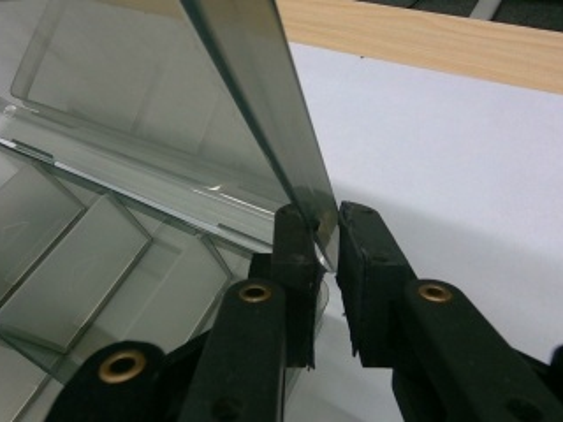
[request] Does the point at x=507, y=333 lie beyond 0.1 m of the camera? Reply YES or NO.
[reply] YES
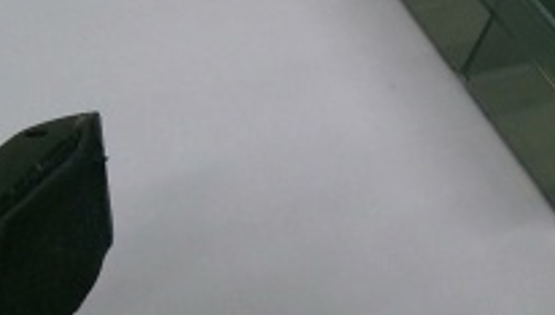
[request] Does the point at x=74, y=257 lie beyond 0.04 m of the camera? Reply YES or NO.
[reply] YES
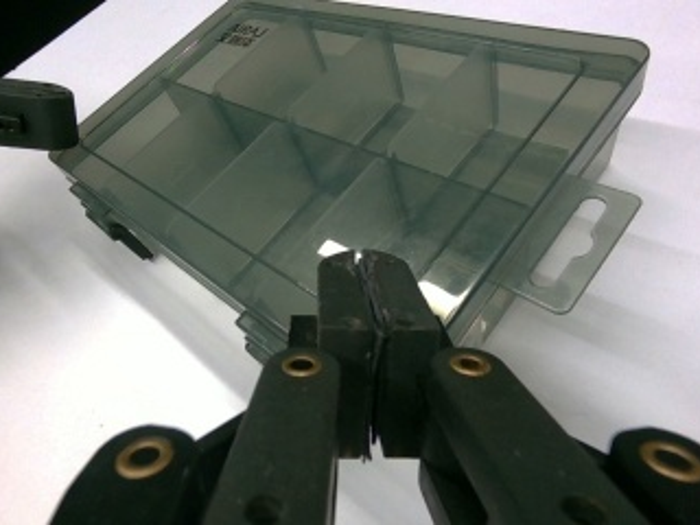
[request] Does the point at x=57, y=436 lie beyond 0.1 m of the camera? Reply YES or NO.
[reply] YES
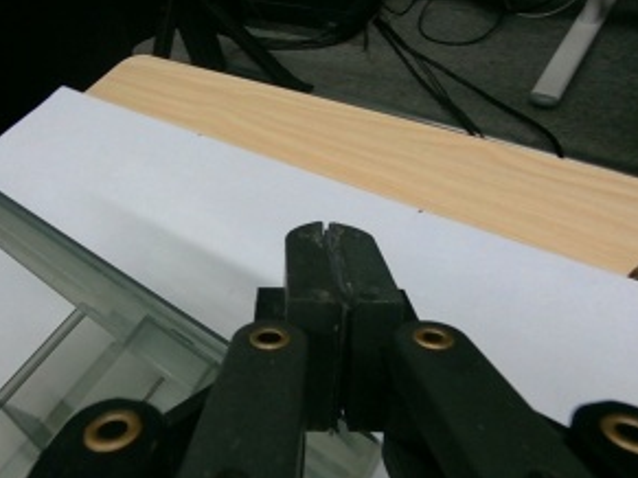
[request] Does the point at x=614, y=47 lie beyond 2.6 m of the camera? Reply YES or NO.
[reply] NO
